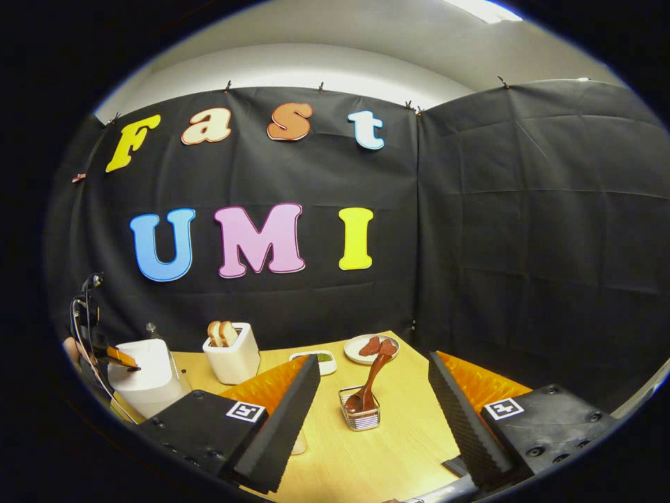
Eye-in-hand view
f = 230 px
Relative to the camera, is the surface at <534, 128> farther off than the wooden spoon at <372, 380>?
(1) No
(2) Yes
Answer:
2
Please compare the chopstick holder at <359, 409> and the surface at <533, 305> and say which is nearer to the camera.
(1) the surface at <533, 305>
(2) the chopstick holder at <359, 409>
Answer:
2
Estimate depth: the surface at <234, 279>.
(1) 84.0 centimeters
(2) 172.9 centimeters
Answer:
1
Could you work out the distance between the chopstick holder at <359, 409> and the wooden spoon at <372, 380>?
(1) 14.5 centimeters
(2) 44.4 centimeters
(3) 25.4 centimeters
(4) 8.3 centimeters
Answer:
4
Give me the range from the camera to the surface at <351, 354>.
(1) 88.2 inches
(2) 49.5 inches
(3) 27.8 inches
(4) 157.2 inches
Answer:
3
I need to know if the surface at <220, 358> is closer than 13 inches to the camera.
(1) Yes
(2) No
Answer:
2
